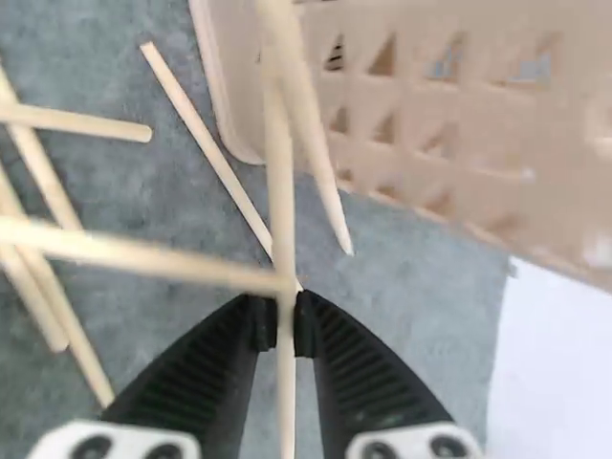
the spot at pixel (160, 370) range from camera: 9.2 centimetres.
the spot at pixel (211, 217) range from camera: 18.3 centimetres.
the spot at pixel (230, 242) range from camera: 19.3 centimetres.
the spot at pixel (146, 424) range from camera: 8.0 centimetres.
